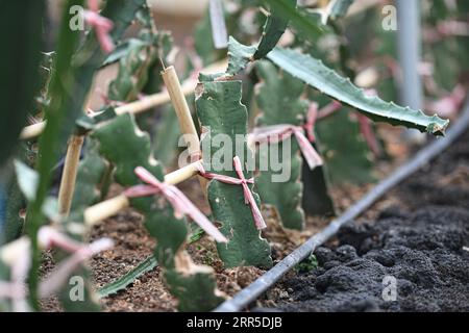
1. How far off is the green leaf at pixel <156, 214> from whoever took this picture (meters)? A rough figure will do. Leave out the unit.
1.4
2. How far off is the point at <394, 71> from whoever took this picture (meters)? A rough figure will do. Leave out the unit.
2.4
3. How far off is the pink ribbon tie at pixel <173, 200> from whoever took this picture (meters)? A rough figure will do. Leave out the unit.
1.4
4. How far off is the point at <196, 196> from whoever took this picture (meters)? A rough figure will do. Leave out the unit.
2.1
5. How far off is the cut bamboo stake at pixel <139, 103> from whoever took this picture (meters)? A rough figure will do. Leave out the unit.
1.8
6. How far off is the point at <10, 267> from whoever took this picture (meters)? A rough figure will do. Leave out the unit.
1.3
